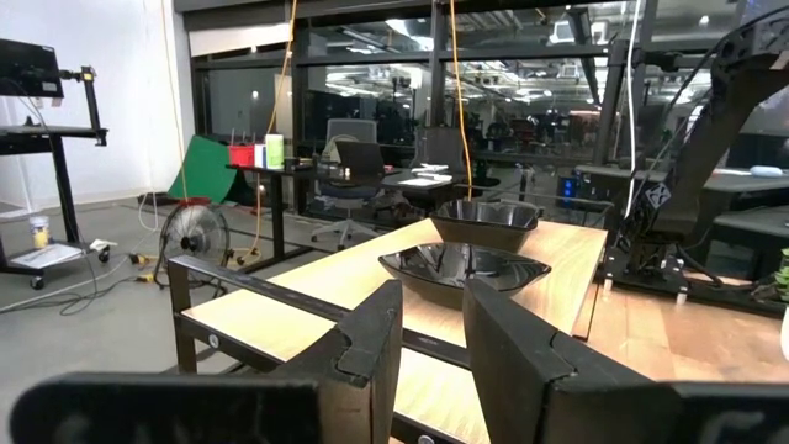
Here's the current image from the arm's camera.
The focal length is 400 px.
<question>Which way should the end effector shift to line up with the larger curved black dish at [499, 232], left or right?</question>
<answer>right</answer>
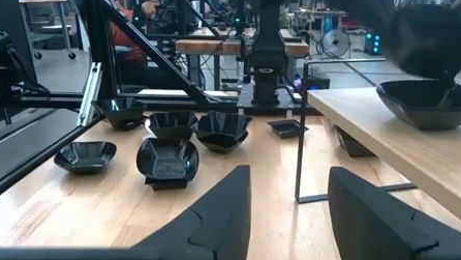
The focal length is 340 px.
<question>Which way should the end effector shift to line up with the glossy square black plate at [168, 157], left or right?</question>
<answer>left</answer>
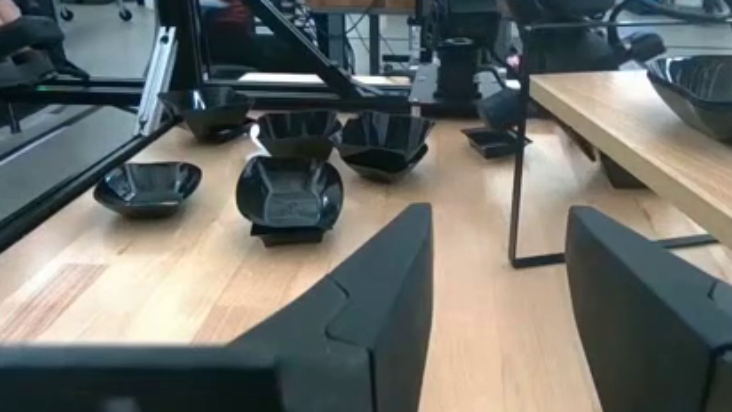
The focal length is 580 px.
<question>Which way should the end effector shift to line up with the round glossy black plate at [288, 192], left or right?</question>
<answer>left</answer>
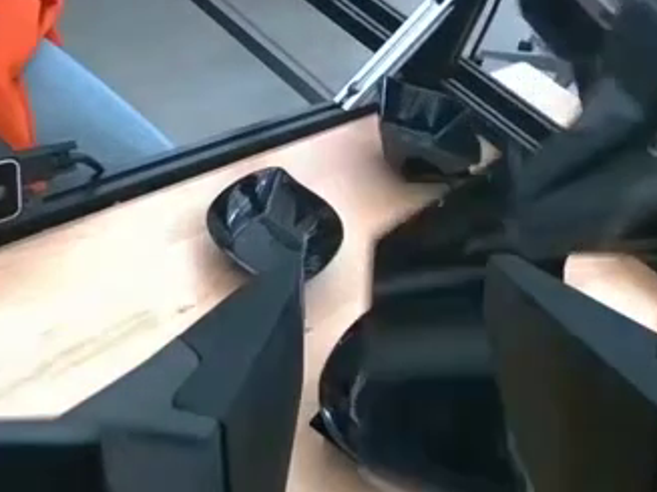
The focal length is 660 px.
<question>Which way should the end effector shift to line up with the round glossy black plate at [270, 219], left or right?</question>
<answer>left</answer>
